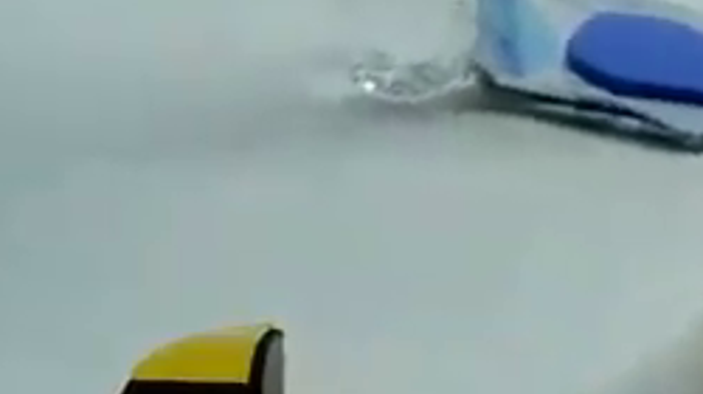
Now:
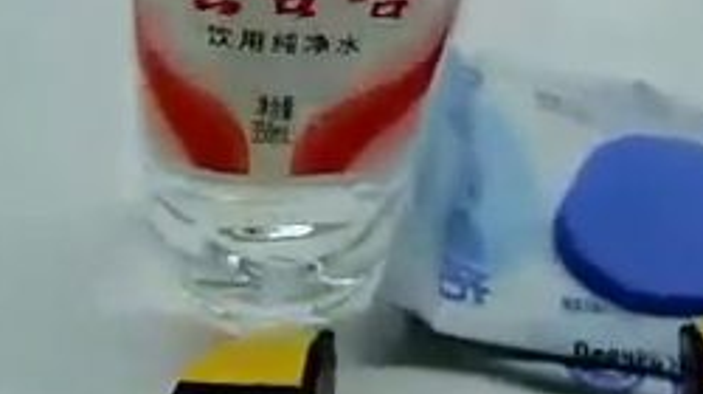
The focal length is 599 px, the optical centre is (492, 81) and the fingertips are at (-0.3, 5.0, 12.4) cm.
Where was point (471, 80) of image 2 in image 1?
out of view
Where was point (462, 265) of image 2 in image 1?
[509, 65]
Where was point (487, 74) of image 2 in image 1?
out of view
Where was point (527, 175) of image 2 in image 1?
[546, 27]
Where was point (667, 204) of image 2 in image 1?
[640, 44]
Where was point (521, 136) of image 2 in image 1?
[540, 9]
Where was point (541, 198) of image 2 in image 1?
[555, 38]
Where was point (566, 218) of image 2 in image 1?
[572, 46]
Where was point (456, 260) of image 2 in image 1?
[506, 62]
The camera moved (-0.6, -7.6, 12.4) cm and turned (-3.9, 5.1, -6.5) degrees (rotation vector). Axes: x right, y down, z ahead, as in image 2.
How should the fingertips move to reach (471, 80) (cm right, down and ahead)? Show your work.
Match in image 1: out of view, so can't triangulate
Depth: about 20.1 cm
Right of the camera = (x - centre x) * depth / focal length = (471 - 492) * 20.1 / 599 = -0.7 cm
Down from the camera = (y - centre y) * depth / focal length = (80 - 81) * 20.1 / 599 = 0.0 cm
Offset = (right, down, depth) - fingertips = (-0.7, 0.0, 20.1) - (-0.3, 5.0, 12.4) = (-0.4, -5.0, 7.7) cm
Would closing now pinch that exact spot? no
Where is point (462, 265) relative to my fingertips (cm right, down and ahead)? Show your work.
Match in image 1: (509, 65)
Lens distortion: small
Corrected for the turn = (509, 65) rotated by (3.9, -5.1, 6.5) degrees = (460, 23)
Disparity in y = 23 - 265 = -242 px
Pixels from centre = 23 - 81 = -58 px
Depth = (focal length * move down - pixels from centre * move ahead) / disparity = (599 * (-7.6) - (-58) * 12.4) / (-242) = (-4552.4 - (-719.2)) / (-242) = -3833.2 / (-242) = 15.8 cm
Right of the camera = (x - centre x) * depth / focal length = (462 - 492) * 15.8 / 599 = -0.8 cm
Down from the camera = (y - centre y) * depth / focal length = (265 - 81) * 15.8 / 599 = 4.9 cm
Offset = (right, down, depth) - fingertips = (-0.8, 4.9, 15.8) - (-0.3, 5.0, 12.4) = (-0.5, -0.1, 3.4) cm
Would closing now pinch that exact spot? no
